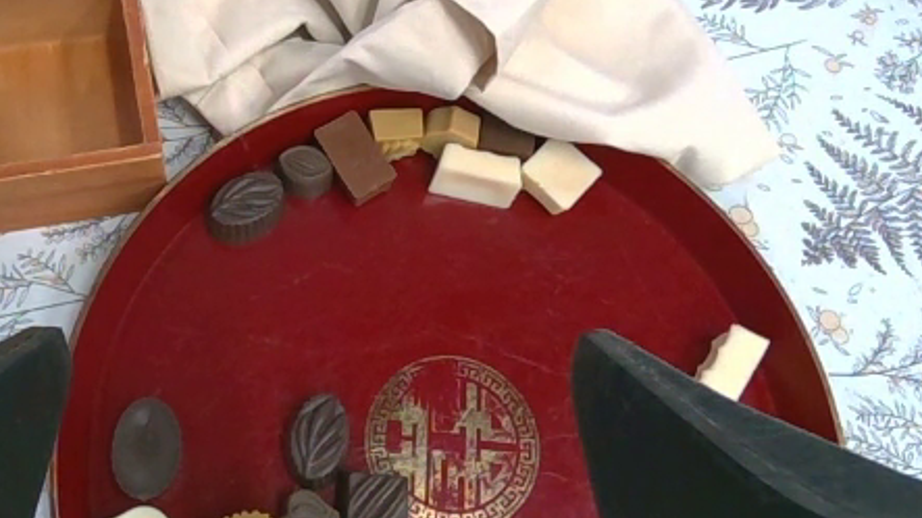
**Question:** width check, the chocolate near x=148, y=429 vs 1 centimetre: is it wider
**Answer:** Yes.

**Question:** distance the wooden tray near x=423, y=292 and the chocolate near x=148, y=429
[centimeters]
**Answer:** 12.5

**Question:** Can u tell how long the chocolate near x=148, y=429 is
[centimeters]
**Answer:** 3.6

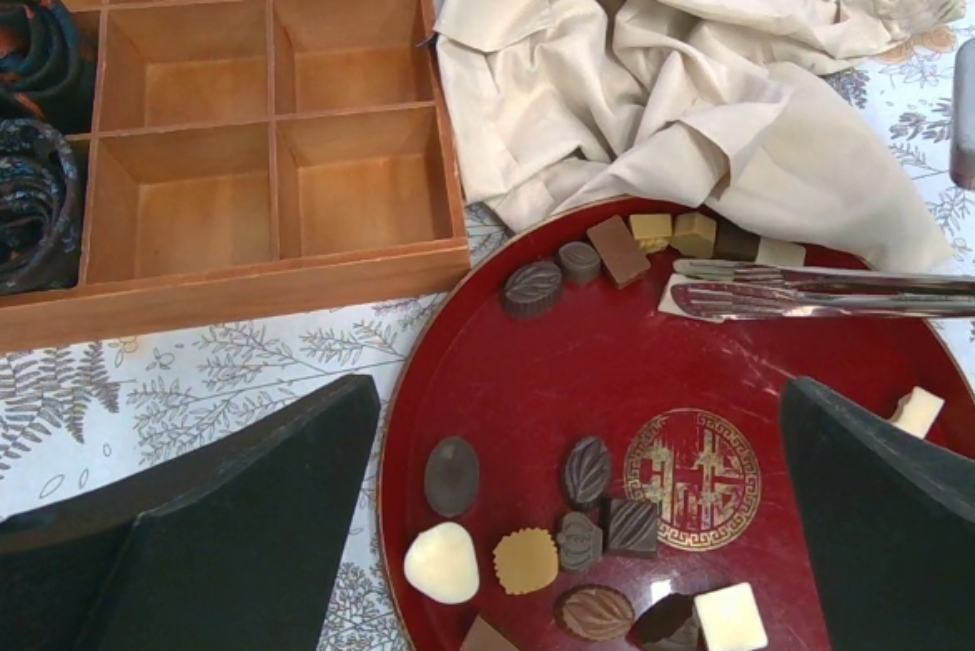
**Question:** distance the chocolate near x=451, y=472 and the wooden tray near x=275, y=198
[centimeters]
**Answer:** 15.9

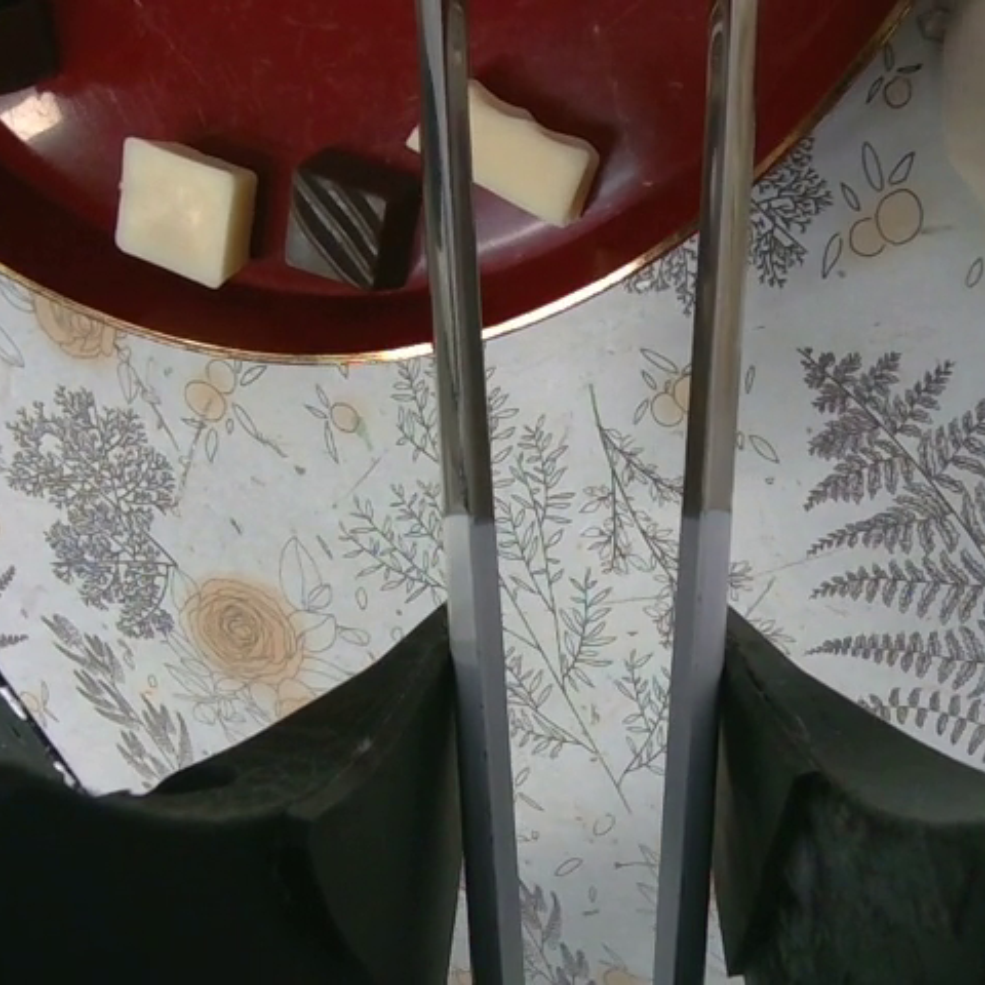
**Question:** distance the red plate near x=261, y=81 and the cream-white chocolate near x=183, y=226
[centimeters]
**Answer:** 3.7

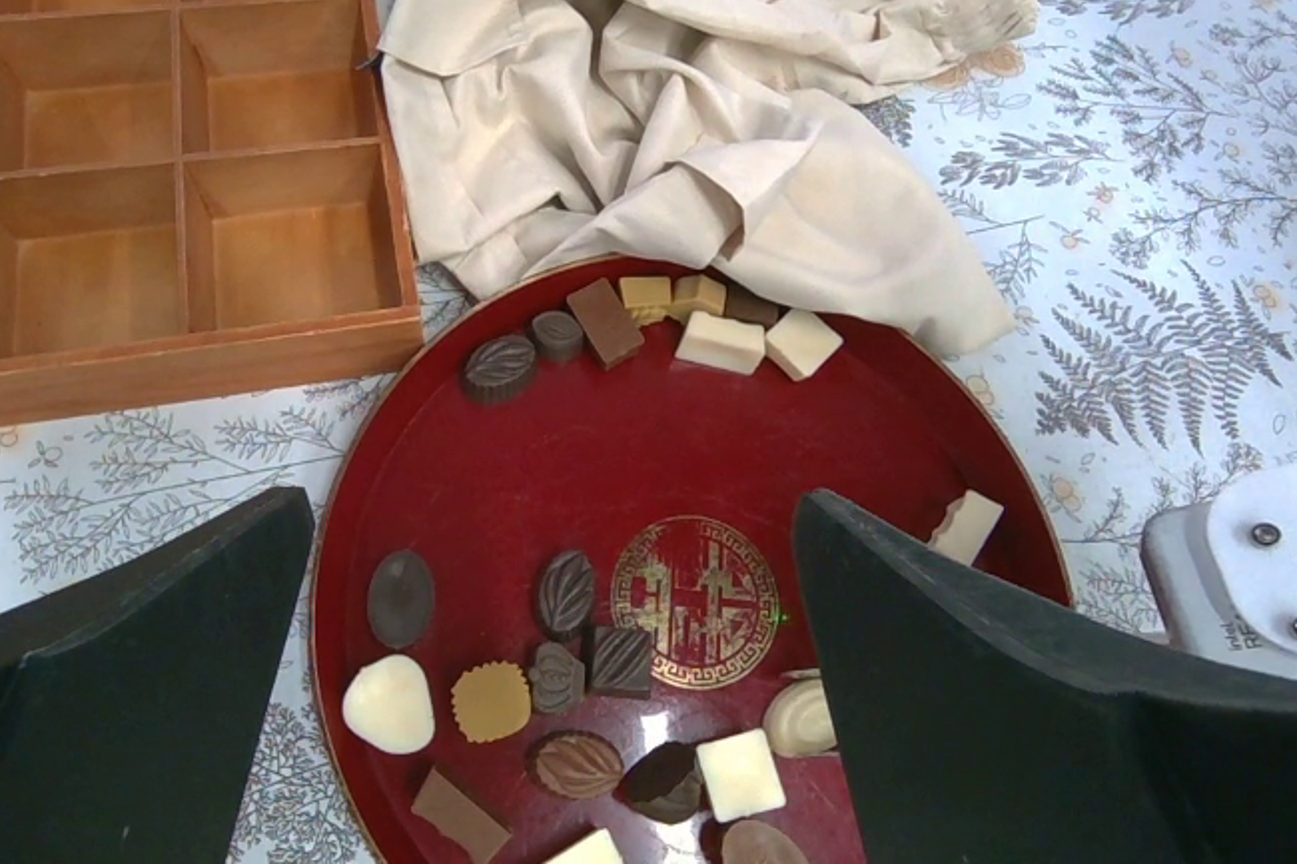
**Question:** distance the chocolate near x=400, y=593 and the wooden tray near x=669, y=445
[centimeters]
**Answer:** 13.0

